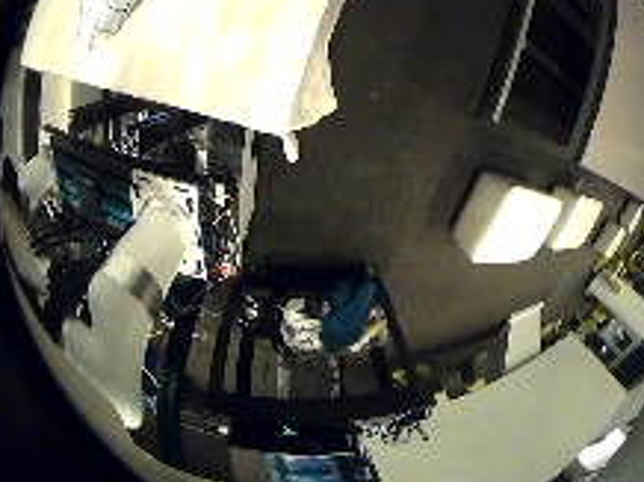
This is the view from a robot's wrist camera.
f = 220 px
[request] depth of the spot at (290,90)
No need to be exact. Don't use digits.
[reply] two hundred eighty-seven millimetres
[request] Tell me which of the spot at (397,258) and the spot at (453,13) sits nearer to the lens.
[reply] the spot at (453,13)
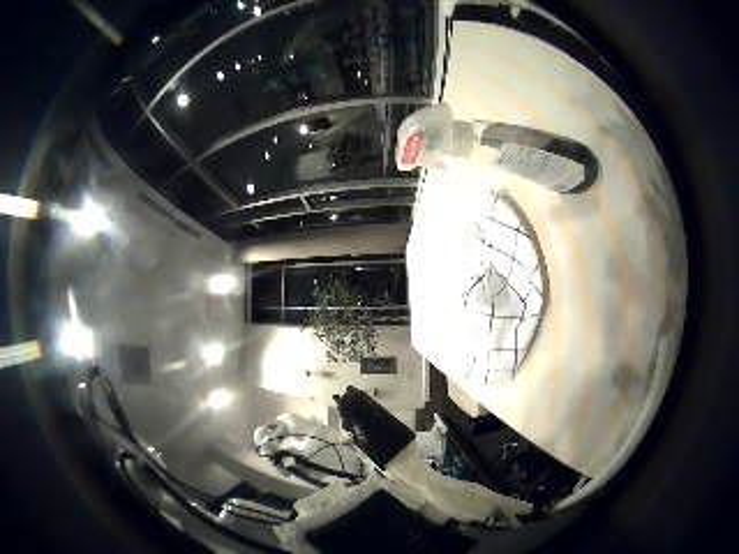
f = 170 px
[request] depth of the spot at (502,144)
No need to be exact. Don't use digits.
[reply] one hundred millimetres
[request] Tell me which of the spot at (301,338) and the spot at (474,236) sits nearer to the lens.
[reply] the spot at (474,236)
